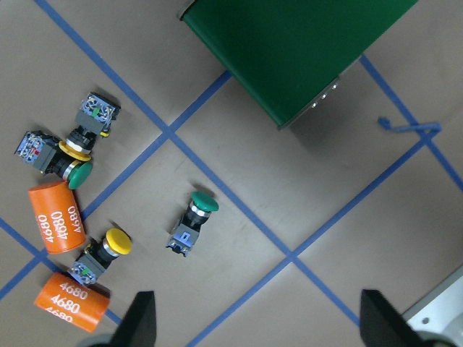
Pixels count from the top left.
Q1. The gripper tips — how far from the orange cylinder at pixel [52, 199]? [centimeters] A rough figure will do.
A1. 32

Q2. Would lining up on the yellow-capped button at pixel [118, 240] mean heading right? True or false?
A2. false

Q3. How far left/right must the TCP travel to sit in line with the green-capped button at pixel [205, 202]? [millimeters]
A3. 47 left

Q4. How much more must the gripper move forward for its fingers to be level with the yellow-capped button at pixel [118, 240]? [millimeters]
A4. 255

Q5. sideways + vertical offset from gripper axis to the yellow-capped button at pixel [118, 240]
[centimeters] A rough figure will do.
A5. 16 left, then 5 down

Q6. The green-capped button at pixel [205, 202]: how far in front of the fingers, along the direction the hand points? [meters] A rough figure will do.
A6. 0.24

